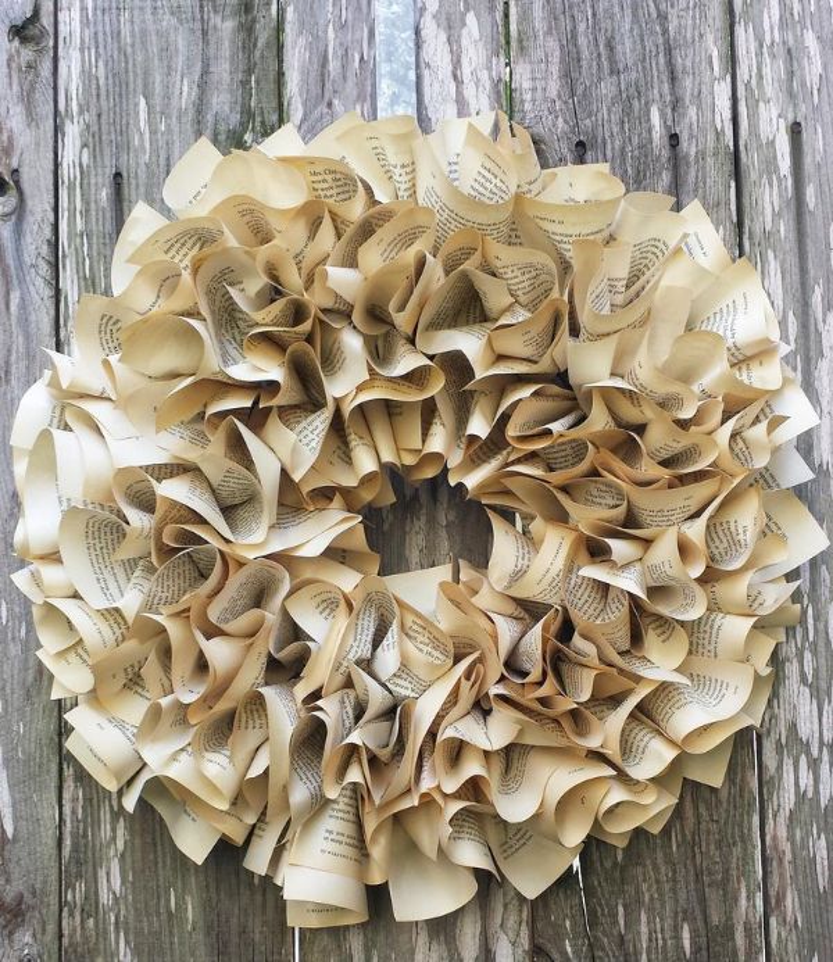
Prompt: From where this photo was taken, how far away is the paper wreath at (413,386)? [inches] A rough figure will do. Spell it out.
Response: Thirty-nine inches

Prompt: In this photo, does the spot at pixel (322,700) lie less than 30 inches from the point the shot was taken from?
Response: No

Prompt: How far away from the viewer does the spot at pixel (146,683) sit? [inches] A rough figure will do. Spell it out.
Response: Thirty-nine inches

